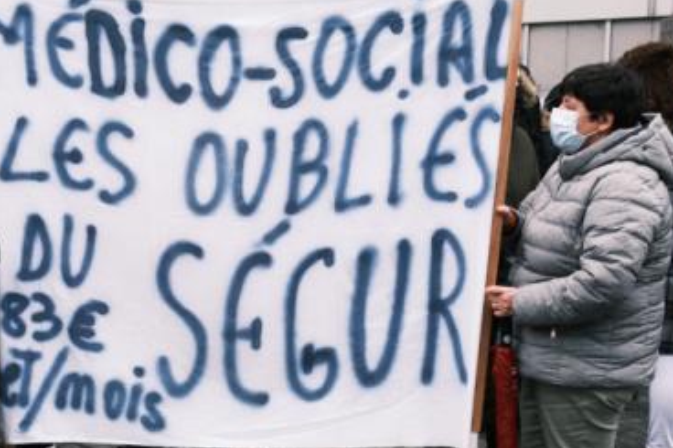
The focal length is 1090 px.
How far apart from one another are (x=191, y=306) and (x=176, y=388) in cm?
27

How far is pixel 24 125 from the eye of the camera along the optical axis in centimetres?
329

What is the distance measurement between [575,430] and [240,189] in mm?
1230

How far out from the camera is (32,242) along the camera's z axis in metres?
3.33

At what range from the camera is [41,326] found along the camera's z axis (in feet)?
11.1

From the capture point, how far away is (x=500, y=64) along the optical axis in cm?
326

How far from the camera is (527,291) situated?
126 inches

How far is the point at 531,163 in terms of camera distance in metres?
3.82

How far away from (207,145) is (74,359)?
80cm

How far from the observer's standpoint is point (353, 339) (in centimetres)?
338

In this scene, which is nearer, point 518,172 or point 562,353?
point 562,353

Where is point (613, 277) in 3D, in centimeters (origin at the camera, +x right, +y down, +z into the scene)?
(76, 15, 303)

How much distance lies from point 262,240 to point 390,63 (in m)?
0.66

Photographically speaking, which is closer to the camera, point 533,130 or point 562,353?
point 562,353

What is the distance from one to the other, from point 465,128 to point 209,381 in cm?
111

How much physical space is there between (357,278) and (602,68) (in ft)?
3.11

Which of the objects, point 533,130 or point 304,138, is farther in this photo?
point 533,130

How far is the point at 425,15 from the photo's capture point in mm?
3242

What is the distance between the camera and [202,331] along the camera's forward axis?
339 cm

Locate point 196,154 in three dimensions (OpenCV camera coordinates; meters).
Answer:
(-0.43, -0.21, 3.32)

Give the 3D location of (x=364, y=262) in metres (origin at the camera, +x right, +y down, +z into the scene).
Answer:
(0.09, 0.12, 3.35)
